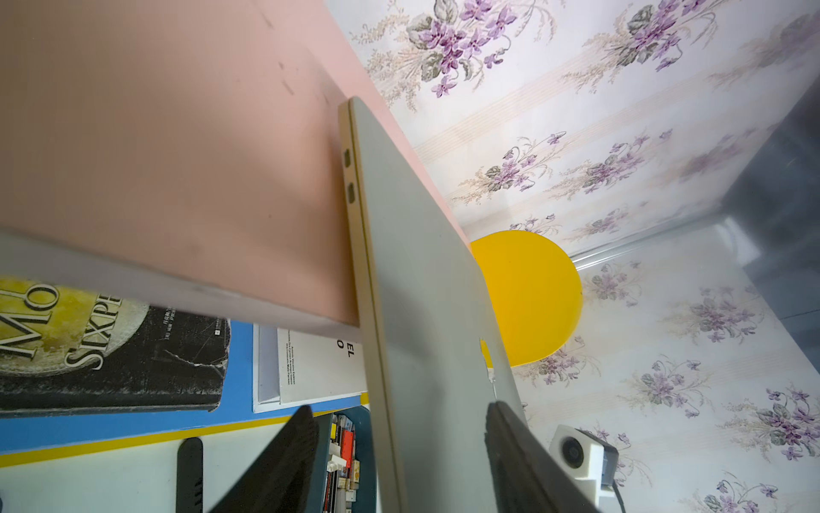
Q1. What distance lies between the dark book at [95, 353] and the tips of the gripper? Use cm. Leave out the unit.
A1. 26.5

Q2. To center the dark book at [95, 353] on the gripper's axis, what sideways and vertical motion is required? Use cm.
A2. 23.4 left, then 7.3 down

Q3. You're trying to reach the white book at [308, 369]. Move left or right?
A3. left

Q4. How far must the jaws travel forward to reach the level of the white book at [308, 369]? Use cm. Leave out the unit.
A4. 20.3

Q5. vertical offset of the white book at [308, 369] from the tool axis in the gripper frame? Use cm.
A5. 20.2 down

